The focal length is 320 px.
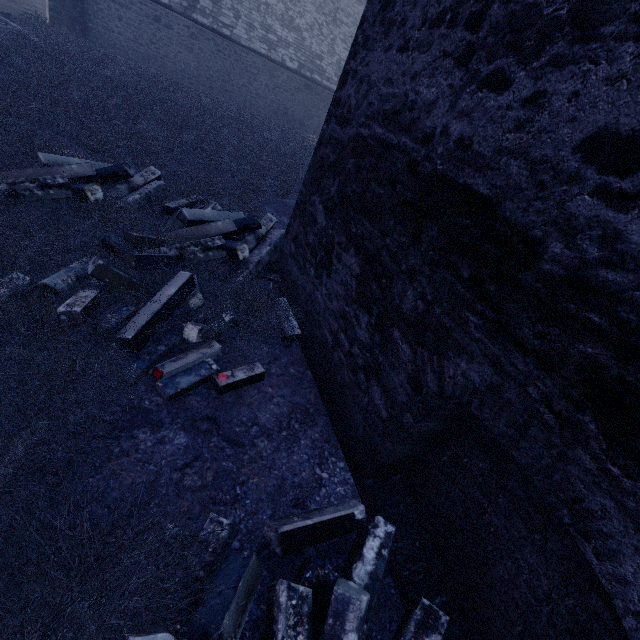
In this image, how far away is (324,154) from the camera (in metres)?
3.91

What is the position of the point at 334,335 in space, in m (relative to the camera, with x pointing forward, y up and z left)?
(3.34, -0.16, -0.15)

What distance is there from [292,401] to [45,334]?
7.18 feet

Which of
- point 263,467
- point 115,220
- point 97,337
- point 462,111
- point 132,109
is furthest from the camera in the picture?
point 132,109

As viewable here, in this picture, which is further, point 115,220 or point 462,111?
point 115,220

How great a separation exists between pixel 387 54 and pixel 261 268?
2.82 metres

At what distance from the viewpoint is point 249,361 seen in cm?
351

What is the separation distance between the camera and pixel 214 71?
1806cm

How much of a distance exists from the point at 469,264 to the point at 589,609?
6.30 ft

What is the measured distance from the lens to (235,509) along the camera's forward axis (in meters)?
2.33

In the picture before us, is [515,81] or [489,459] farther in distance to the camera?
[489,459]

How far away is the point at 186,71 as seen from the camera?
58.1 feet

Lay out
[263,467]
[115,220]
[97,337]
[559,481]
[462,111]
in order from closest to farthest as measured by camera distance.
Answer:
[559,481] < [462,111] < [263,467] < [97,337] < [115,220]

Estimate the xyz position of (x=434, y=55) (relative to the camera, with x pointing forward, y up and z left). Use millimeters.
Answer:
(2387, 1973, -854)

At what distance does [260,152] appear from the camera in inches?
378

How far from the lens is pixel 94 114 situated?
664 cm

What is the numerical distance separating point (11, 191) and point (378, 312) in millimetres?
4223

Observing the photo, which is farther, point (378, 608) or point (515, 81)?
point (378, 608)

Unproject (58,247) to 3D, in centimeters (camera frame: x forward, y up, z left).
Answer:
(318, 72, 260)

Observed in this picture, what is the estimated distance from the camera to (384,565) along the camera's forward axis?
225 cm

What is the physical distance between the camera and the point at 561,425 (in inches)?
58.6

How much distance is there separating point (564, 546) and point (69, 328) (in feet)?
12.0

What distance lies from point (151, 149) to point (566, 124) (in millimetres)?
7561
